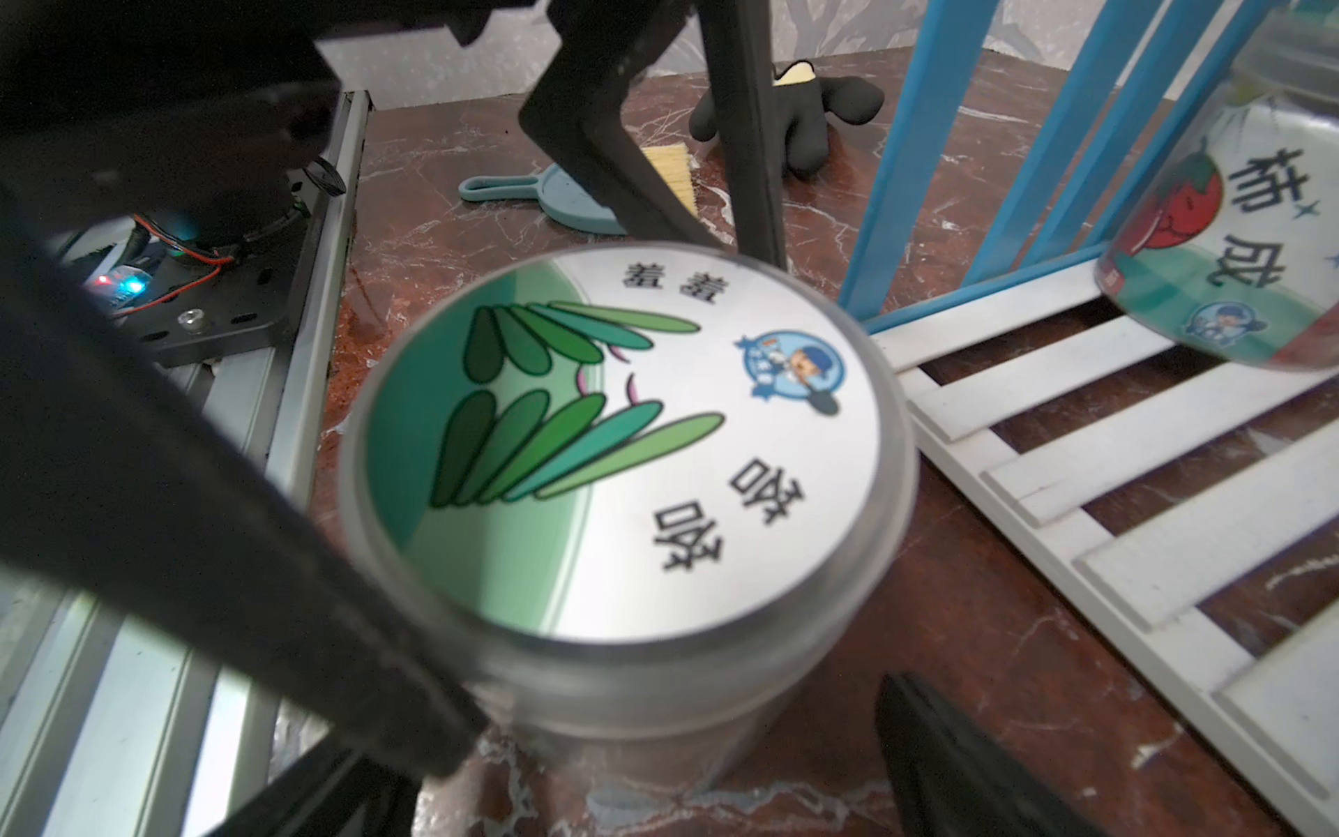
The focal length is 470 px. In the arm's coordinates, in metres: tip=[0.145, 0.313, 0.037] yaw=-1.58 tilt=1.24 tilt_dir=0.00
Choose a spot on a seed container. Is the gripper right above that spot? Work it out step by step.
Seed container: at (624, 450)
Spot straight below the gripper: (657, 690)
Gap right in the picture ≈ -0.004 m
Gap up in the picture ≈ 0.011 m
Picture right, in the arm's axes = (cos(yaw), sin(yaw)) = (cos(-1.58), sin(-1.58)) = (-0.009, -1.000)
Picture up, in the arm's axes = (-sin(yaw), cos(yaw)) = (1.000, -0.009)
Move = gap right × picture right + gap up × picture up = -0.004 × (-0.009, -1.000) + 0.011 × (1.000, -0.009) = (0.011, 0.004) m
New position = tip + move = (0.145, 0.313) + (0.011, 0.004) = (0.156, 0.317) m
Length of the move = √(0.011² + 0.004²) = 0.012 m
Lined up (within 0.02 m)? 0.012 < 0.02, so yes
